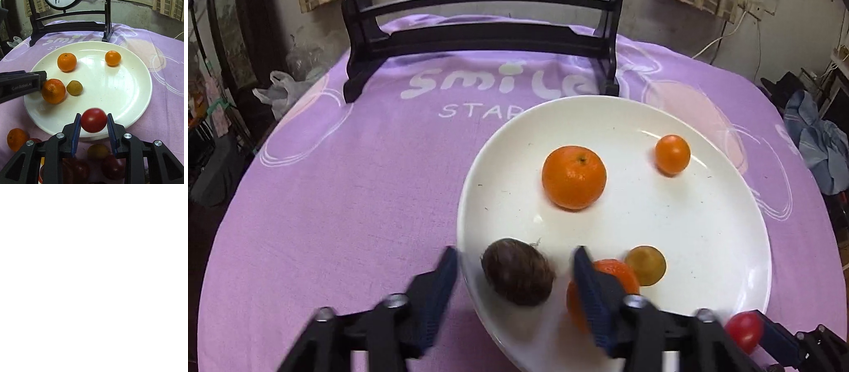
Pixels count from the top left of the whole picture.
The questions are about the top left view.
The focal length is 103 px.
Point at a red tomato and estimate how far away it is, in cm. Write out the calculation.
Position in the image: (93, 120)
Edge pixels: (80, 122), (107, 118)
Size in pixels = sqrt((107 - 80)^2 + (122 - 118)^2) = 27 px
Actual size ≈ 2.9 cm
Depth = focal length * actual size / size in pixels = 103 * 2.9 / 27 = 11.1 cm
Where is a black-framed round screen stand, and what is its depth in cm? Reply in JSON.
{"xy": [70, 24], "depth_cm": 34.7}
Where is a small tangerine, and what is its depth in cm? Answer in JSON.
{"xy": [112, 58], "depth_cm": 22.1}
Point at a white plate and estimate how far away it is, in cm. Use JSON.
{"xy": [127, 93], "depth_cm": 18.6}
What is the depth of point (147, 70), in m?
0.19
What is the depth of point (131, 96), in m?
0.18
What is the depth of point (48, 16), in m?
0.32
